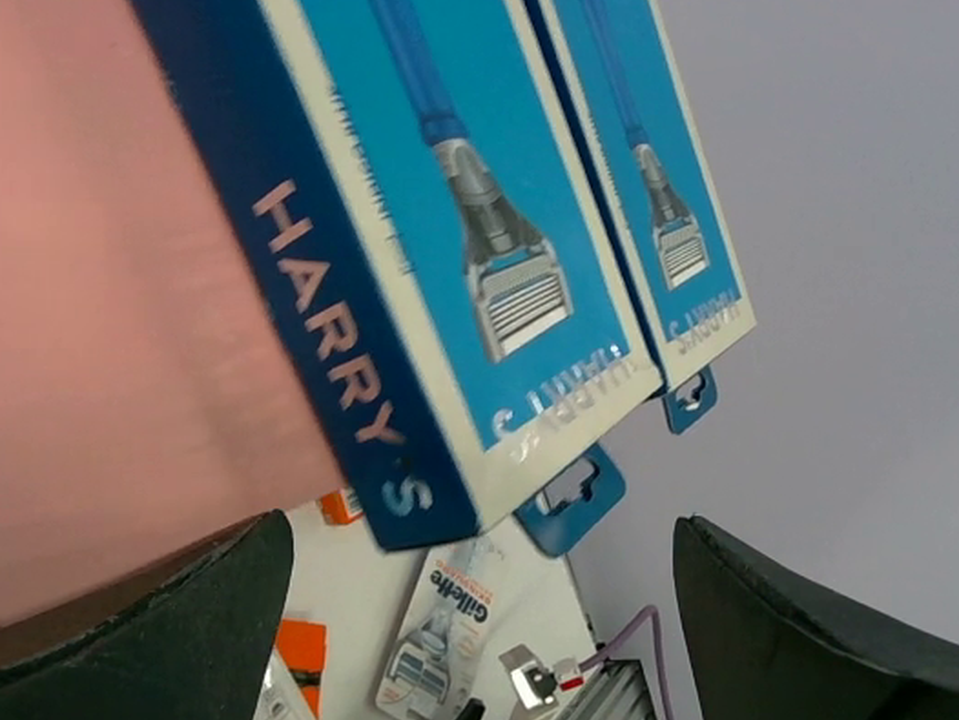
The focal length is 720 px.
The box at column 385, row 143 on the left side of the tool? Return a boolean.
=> True
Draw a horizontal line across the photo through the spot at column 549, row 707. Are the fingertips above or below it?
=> Above.
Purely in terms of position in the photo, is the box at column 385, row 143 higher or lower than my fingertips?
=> Higher.
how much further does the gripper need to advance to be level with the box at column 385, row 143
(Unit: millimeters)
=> 65 millimetres.
